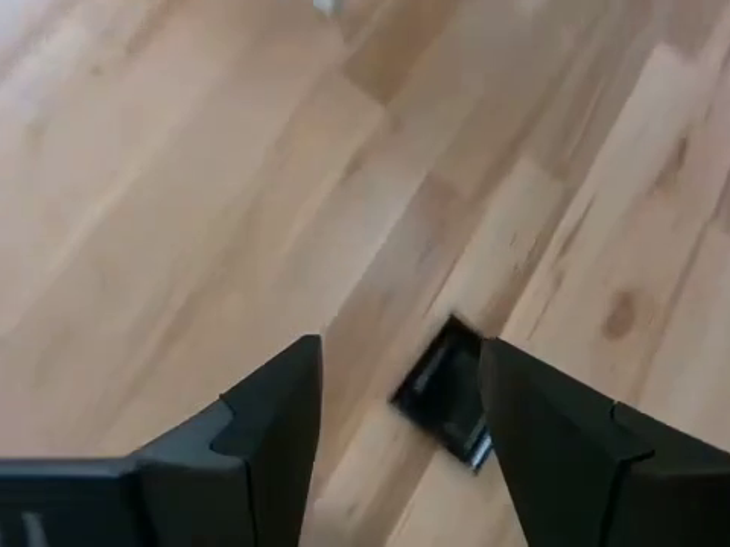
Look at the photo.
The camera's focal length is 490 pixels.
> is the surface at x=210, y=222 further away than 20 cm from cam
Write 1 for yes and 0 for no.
1
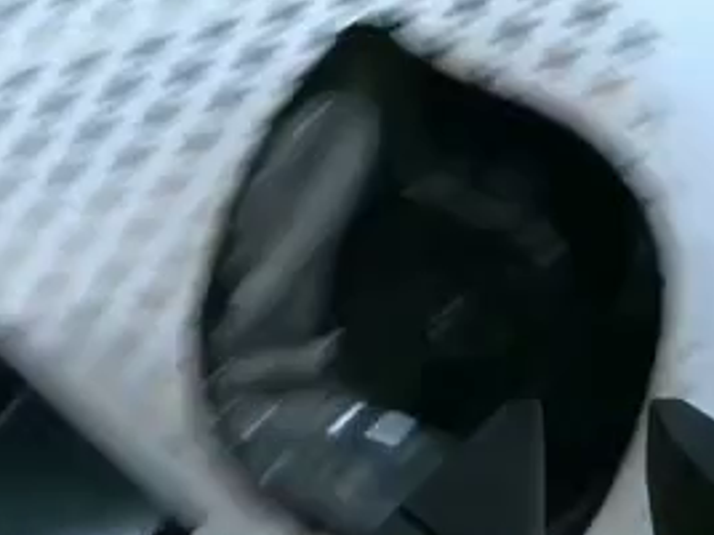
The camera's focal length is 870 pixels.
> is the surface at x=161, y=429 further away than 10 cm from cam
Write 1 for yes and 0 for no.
1
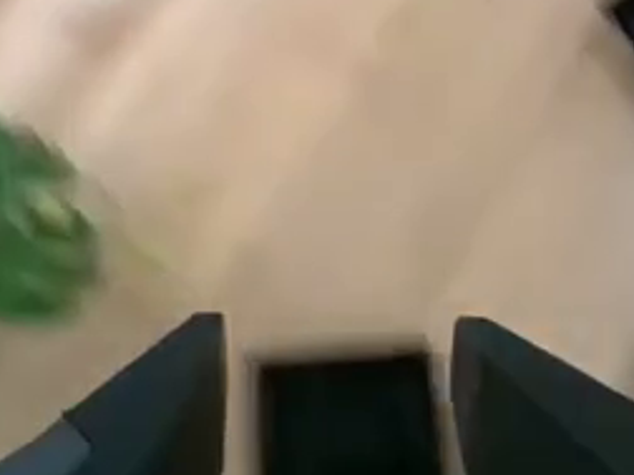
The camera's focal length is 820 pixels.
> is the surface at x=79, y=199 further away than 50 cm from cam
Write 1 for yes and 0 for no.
0
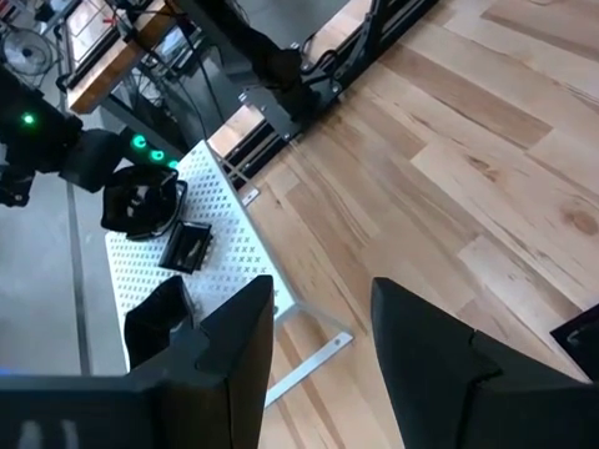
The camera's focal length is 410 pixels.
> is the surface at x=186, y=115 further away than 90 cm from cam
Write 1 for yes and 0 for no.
1
